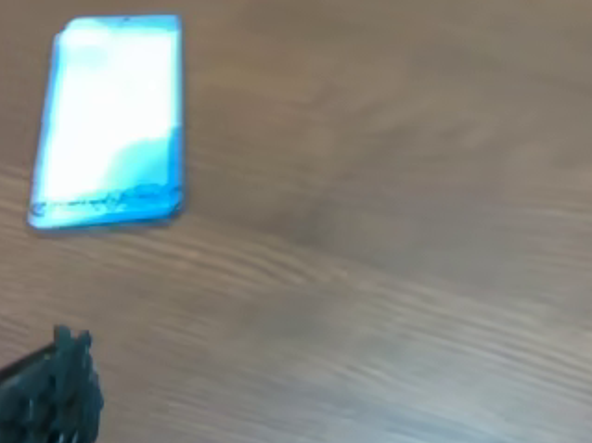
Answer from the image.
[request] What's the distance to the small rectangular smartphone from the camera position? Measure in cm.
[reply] 35.9 centimeters.
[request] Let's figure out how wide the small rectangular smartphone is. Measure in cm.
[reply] 8.3 centimeters.
